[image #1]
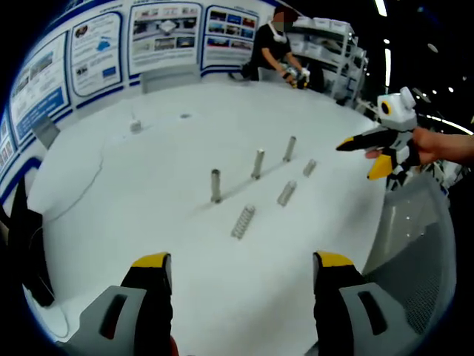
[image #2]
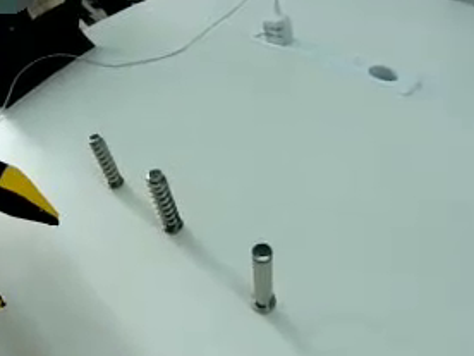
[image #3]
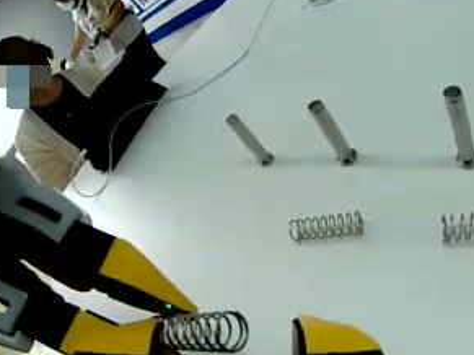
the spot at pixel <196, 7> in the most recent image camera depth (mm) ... 3017
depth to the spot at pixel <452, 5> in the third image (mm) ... 289
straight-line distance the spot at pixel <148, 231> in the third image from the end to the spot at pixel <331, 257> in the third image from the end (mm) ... 217
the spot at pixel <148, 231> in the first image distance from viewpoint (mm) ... 187
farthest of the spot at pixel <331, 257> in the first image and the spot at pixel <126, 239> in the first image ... spot at pixel <126, 239> in the first image
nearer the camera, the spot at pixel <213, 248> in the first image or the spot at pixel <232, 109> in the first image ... spot at pixel <213, 248> in the first image
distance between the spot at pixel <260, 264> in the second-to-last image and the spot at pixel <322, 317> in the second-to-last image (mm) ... 67
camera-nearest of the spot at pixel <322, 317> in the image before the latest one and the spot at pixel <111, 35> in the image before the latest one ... spot at pixel <322, 317> in the image before the latest one
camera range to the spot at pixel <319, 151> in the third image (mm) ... 286
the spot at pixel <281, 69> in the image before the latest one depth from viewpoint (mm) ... 462
